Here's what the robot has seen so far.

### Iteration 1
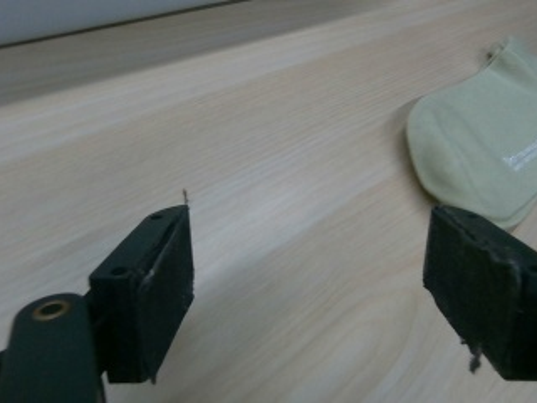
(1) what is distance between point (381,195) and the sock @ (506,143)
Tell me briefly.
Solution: 0.102 meters or so.

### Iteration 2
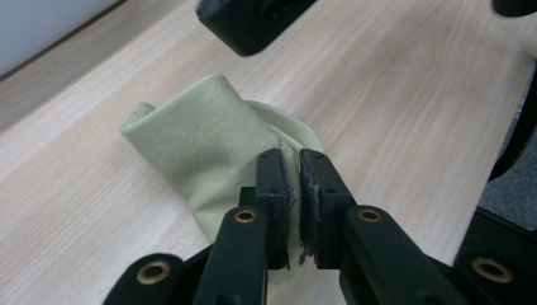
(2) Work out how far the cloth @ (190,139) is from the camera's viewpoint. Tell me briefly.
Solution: Looks like 0.091 meters.
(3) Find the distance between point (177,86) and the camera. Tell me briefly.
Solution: 0.161 meters.
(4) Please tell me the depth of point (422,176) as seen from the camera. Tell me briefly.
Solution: 0.139 meters from the camera.
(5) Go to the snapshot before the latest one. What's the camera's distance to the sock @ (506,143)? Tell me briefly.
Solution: Somewhere near 0.212 meters.
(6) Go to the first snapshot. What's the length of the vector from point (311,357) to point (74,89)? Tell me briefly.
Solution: Around 0.146 meters.
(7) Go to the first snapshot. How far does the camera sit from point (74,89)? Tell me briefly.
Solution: Roughly 0.160 meters.
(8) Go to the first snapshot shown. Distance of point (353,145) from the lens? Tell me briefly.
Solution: 0.184 meters, roughly.
